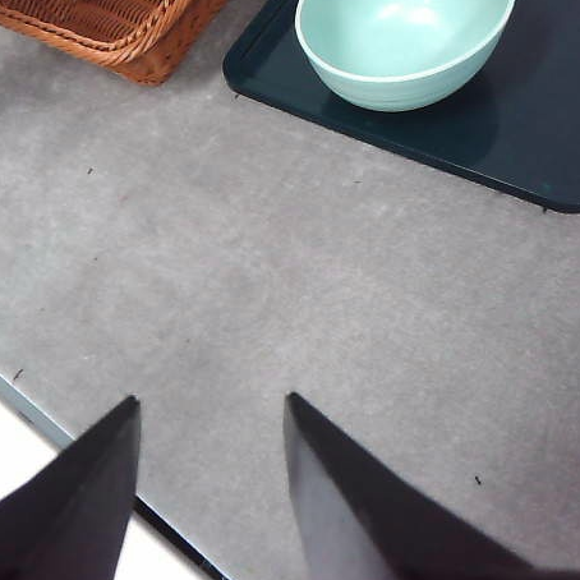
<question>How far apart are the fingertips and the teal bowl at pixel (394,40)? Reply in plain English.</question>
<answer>The fingertips are 0.34 meters from the teal bowl at pixel (394,40).</answer>
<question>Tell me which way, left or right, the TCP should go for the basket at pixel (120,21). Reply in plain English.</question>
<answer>Left, no doubt.</answer>
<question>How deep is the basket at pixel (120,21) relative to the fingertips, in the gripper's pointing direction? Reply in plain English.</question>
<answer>Close to 0.42 meters.</answer>
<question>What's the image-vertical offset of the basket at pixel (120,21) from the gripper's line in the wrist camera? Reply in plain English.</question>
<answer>Target offset 0.10 meters up.</answer>
